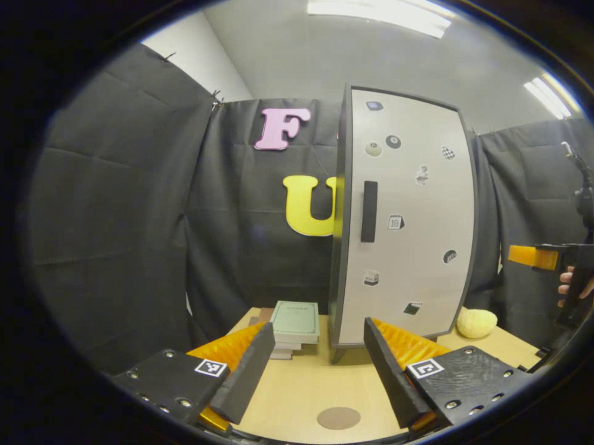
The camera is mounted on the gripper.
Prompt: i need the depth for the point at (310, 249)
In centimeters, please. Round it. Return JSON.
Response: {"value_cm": 90}

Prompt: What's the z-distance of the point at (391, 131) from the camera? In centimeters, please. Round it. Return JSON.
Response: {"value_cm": 41}

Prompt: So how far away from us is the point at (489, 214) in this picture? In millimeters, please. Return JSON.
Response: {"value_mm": 804}

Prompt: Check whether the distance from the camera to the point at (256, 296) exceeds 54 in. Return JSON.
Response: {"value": false}

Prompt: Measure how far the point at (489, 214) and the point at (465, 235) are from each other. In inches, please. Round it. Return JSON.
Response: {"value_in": 35}

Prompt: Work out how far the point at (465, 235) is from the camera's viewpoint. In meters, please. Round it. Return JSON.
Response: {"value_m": 0.38}

